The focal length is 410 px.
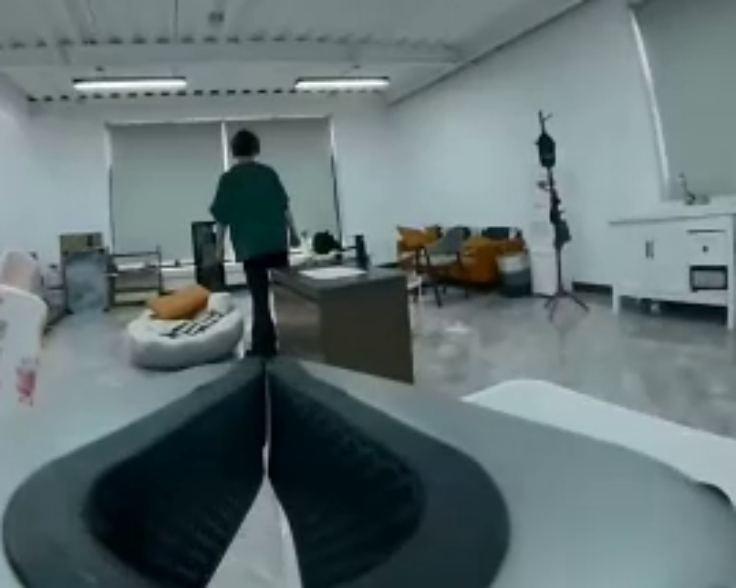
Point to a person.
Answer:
(250,217)

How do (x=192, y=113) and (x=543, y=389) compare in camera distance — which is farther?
(x=192, y=113)

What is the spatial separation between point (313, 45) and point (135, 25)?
1931 mm

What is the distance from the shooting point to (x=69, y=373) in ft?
9.277

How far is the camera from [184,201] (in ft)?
17.739

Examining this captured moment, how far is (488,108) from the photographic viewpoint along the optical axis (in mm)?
4703

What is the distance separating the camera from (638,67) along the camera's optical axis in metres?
3.101

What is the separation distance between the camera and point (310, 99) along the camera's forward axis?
19.082 feet

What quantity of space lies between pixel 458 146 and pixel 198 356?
4.118m

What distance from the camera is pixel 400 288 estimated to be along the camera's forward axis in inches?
81.95

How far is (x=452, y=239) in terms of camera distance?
4.365m

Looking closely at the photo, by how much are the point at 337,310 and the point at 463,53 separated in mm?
4082

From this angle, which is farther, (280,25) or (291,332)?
(280,25)

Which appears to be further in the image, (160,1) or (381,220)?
(381,220)

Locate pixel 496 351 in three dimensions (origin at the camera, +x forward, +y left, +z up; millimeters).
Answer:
(3177, -933, -435)

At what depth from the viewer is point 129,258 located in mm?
5222

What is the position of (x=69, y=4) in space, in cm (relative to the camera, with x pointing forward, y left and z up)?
(211.2, 230.7, 216.5)

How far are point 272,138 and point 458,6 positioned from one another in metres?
3.316
